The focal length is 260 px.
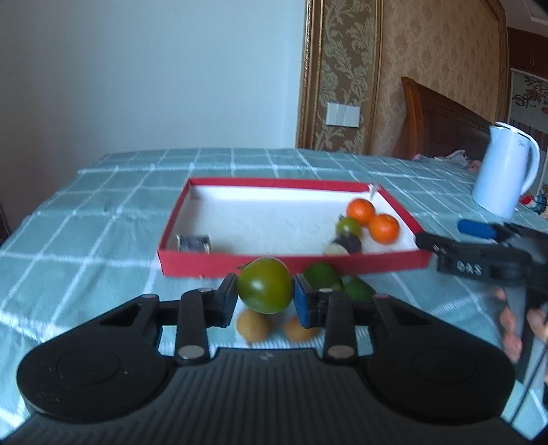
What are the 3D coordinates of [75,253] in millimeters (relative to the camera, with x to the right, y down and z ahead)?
(-242, 46, 254)

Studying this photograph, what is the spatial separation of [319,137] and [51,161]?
40.93 inches

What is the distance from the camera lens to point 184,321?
0.075 metres

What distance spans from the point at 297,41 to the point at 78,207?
87.5 centimetres

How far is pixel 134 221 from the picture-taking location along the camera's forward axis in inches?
12.96

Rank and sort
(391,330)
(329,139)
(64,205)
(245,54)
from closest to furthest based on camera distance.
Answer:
(391,330)
(64,205)
(245,54)
(329,139)

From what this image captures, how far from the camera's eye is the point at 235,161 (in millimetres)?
593

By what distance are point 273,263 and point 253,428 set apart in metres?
0.111

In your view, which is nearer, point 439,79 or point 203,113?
point 203,113

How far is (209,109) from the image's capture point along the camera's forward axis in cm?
83.3

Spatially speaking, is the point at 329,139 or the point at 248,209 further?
the point at 329,139

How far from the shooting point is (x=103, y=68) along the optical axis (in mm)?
612

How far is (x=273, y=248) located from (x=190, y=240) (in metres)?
0.102

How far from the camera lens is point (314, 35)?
74.7 centimetres

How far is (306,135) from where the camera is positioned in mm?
935

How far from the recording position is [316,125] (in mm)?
938

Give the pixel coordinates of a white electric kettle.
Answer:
(507, 171)

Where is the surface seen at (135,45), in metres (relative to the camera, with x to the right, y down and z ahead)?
(-0.436, -0.566, 0.622)
